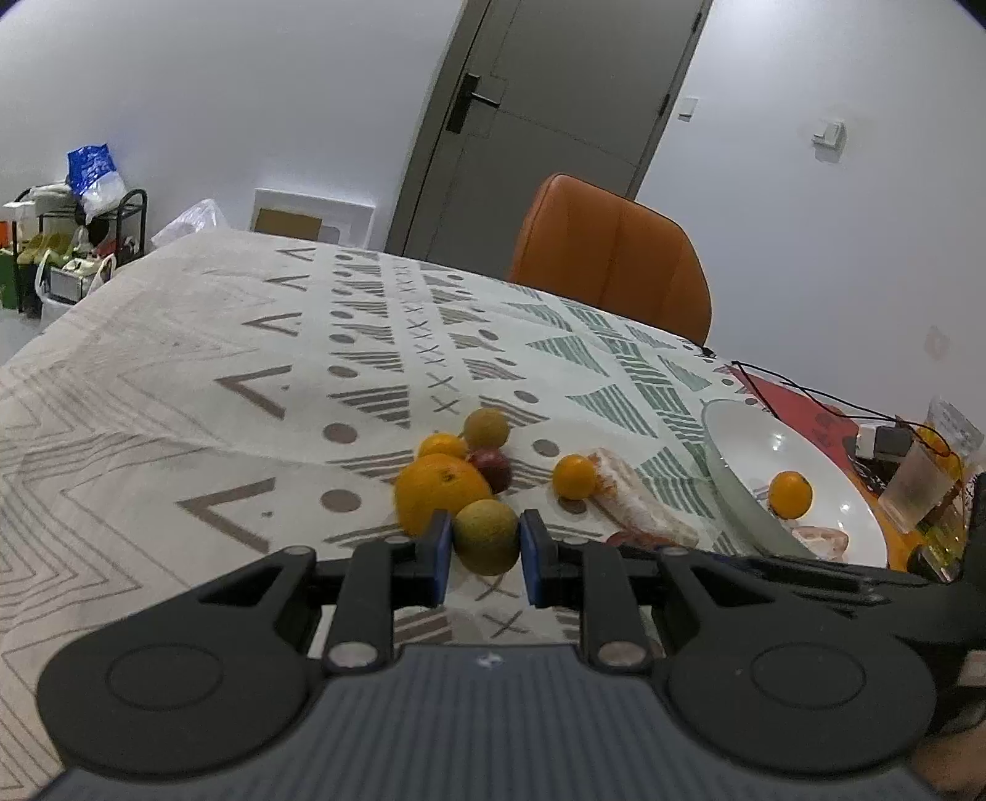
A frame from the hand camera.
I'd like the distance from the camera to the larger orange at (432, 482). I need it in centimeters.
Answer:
18.3 cm
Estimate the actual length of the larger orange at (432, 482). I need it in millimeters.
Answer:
37 mm
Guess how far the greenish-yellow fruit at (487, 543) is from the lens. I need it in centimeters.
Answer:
13.1 cm
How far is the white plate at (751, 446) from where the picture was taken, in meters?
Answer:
0.366 m
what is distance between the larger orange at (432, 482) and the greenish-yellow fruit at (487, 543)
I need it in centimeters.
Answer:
5.8 cm
